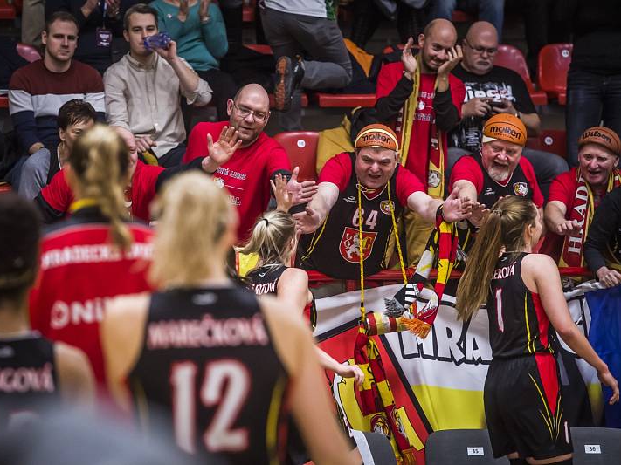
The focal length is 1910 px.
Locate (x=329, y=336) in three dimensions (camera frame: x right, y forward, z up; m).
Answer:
(0.12, 11.70, -0.64)

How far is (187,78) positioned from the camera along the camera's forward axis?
13.6 m

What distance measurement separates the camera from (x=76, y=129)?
10.3m

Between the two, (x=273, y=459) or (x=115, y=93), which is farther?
(x=115, y=93)

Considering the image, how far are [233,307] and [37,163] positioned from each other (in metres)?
7.30

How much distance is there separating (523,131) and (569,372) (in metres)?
1.87

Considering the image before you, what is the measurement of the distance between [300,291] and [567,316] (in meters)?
1.44

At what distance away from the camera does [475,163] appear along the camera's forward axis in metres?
12.9

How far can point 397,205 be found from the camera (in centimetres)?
1229

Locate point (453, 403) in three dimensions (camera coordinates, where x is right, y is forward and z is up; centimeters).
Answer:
(88, 1172, -105)

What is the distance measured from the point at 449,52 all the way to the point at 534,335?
4394 millimetres

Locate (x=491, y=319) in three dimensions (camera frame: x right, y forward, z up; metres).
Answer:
(0.95, 10.07, -0.46)

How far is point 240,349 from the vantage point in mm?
4972

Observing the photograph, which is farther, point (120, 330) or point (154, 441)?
point (120, 330)

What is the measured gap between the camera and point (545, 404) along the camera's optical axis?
31.6 ft

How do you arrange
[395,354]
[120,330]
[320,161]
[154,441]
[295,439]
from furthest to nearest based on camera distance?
[320,161] → [395,354] → [295,439] → [120,330] → [154,441]

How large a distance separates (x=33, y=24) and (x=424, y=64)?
12.4 ft

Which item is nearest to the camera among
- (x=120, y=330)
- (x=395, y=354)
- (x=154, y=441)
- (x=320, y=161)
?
(x=154, y=441)

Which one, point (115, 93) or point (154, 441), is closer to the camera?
point (154, 441)

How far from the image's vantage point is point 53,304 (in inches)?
223

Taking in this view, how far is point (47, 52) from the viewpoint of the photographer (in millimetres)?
13582

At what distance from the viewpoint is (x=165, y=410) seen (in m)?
4.96

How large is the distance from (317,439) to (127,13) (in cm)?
888
